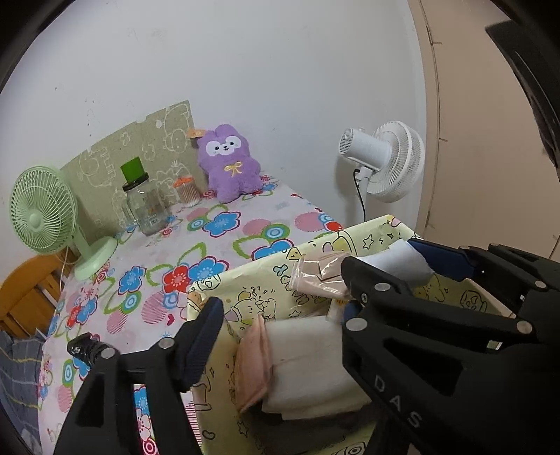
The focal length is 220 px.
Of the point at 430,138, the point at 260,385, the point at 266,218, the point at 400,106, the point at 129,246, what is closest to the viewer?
the point at 260,385

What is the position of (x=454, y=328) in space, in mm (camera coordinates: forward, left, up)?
(47, -54, -26)

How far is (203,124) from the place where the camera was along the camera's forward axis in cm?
51.4

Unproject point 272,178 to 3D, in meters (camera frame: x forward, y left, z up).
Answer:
(0.583, 0.029, 0.185)

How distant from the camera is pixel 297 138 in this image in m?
0.653

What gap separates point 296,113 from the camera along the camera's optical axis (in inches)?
23.80

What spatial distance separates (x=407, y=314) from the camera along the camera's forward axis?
6.3cm

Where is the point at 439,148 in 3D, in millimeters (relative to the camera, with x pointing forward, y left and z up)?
(793, -790, 486)

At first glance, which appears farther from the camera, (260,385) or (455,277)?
(260,385)

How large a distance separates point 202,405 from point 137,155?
628mm

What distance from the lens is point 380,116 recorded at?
72.4cm

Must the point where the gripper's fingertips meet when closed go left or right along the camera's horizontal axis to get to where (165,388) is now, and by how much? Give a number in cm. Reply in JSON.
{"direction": "left", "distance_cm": 3.6}

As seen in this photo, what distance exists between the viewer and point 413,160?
508 millimetres

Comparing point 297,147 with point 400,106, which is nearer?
point 297,147

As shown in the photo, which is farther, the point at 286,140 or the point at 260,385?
the point at 286,140

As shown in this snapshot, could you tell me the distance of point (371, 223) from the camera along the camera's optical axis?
18.8 cm

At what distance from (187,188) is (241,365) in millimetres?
483

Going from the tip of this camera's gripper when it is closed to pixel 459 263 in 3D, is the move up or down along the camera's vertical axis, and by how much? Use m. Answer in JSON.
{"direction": "up", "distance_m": 0.024}

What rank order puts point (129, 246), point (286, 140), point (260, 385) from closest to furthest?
point (260, 385), point (129, 246), point (286, 140)

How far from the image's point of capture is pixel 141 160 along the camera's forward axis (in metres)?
0.484

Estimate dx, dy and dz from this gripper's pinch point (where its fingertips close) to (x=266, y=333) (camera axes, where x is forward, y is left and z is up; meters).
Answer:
(0.030, 0.013, -0.036)

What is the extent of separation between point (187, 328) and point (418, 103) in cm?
124.1

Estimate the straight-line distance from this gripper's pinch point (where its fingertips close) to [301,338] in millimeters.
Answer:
40

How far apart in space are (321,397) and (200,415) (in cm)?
7.2

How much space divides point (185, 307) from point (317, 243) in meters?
0.212

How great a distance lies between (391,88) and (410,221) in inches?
31.54

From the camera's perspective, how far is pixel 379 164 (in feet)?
1.997
